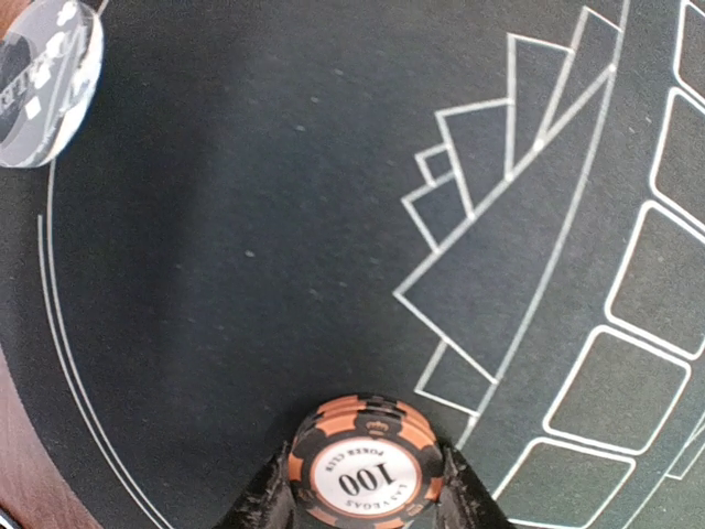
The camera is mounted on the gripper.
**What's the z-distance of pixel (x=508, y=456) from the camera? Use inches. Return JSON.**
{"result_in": 3.6}

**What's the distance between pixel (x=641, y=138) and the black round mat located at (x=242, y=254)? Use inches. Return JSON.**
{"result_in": 4.2}

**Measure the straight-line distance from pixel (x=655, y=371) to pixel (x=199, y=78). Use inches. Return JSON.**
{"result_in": 5.9}

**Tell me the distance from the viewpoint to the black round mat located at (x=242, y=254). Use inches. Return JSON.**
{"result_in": 3.4}

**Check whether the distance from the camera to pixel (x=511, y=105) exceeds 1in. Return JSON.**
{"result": true}

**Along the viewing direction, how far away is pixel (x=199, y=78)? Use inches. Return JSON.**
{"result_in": 3.1}

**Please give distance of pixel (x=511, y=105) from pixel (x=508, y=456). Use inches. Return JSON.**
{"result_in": 3.6}

